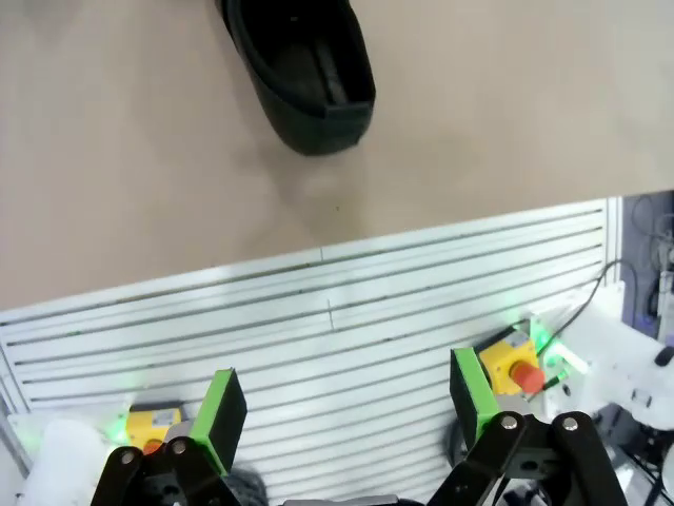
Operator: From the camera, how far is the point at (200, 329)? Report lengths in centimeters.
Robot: roughly 44.0 centimeters
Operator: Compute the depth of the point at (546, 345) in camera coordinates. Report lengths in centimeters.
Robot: roughly 52.9 centimeters
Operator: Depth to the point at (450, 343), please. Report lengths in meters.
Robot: roughly 0.517 meters
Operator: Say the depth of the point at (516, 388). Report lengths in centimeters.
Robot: roughly 48.0 centimeters
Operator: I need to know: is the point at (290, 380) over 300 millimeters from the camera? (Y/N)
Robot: Y
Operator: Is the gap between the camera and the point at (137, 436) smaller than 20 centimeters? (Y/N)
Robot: N
